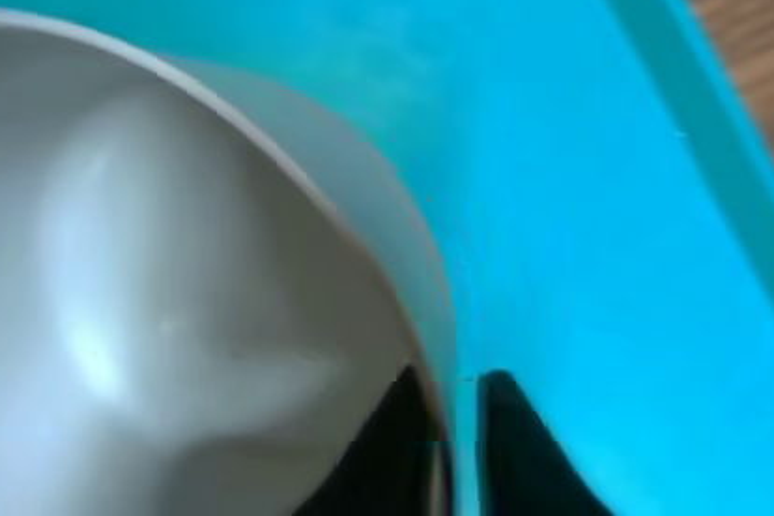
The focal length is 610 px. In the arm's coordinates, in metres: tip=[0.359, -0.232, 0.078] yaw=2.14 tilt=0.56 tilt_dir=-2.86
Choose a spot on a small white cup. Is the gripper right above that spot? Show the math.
Small white cup: at (100, 292)
Where the gripper would land: (406, 320)
Gap right in the image ≈ -0.067 m
Gap up in the image ≈ 0.012 m
Image right, in the arm's axes = (cos(yaw), sin(yaw)) = (cos(2.14), sin(2.14)) = (-0.539, 0.842)
Image up, in the arm's axes = (-sin(yaw), cos(yaw)) = (-0.842, -0.539)
Move = gap right × image right + gap up × image up = -0.067 × (-0.539, 0.842) + 0.012 × (-0.842, -0.539) = (0.026, -0.063) m
New position = tip + move = (0.359, -0.232) + (0.026, -0.063) = (0.385, -0.295) m
Length of the move = √(0.026² + (-0.063)²) = 0.068 m
Lined up (within 0.02 m)? 0.068 ≥ 0.02, so no
